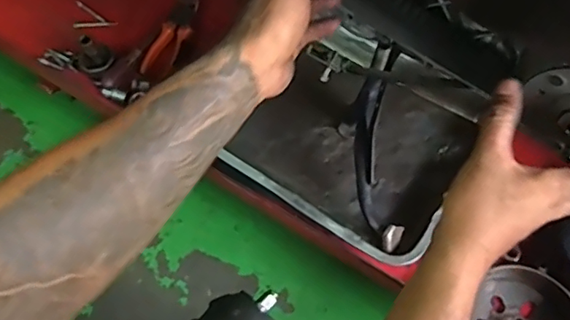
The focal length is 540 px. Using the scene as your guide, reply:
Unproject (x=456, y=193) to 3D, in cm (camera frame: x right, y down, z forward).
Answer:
(12.1, 2.4, 37.6)

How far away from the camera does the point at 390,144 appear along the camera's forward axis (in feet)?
2.437

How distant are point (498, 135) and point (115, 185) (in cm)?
25.7

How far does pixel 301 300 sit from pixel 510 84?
1.685 feet

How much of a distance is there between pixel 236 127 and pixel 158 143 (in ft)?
0.228

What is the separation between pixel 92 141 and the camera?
354mm

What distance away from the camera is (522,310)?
0.605 metres

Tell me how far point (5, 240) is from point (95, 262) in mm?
53

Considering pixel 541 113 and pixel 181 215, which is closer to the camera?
pixel 541 113

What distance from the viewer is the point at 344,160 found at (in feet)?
2.434

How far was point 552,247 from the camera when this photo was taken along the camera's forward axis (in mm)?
611

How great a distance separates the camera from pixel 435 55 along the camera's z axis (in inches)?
21.99

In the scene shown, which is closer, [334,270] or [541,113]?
[541,113]

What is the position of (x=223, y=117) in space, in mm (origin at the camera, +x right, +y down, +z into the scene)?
(-43, -30, 394)

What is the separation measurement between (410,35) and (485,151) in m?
0.221

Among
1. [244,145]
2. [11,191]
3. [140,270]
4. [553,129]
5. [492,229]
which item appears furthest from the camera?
[140,270]

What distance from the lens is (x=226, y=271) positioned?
2.738 feet

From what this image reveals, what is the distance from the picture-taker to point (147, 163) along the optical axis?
0.356 metres

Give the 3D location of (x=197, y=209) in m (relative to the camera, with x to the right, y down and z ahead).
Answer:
(-0.139, 0.081, 0.883)

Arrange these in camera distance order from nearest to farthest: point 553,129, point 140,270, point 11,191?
point 11,191 < point 553,129 < point 140,270

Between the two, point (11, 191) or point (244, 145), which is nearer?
point (11, 191)

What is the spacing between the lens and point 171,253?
857mm

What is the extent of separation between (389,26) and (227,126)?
0.245 metres
